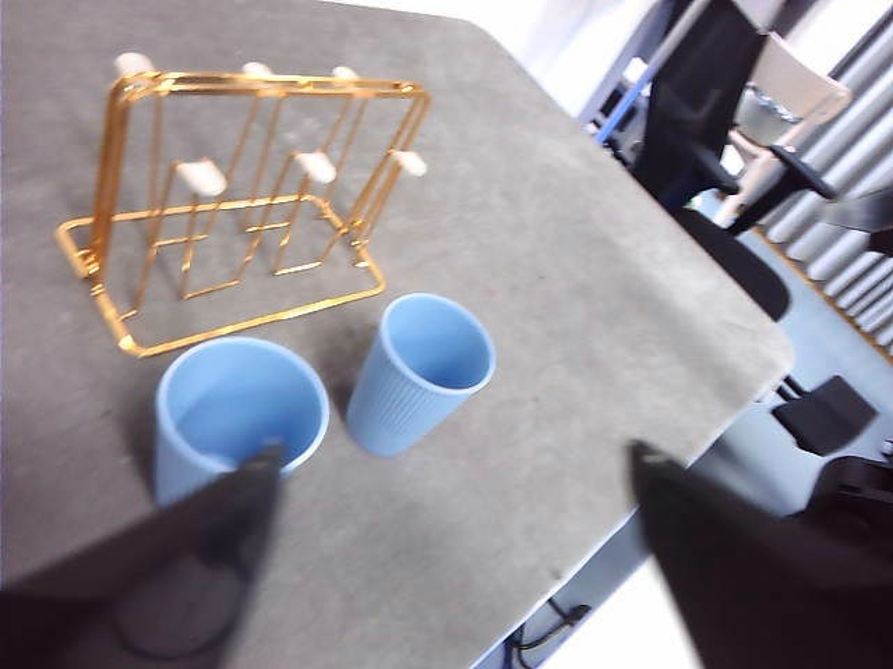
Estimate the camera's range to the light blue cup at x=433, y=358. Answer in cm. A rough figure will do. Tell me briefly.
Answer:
Estimated at 47 cm.
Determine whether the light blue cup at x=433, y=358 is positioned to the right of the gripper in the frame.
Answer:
No
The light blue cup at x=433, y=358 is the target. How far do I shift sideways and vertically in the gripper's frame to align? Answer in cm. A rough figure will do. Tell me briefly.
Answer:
It's 2 cm left and 11 cm down.
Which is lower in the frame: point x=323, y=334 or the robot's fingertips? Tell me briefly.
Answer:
In the frame, the robot's fingertips appear lower than point x=323, y=334.
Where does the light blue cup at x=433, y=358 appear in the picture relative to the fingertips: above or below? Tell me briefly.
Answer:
The light blue cup at x=433, y=358 appears above the fingertips in the picture.
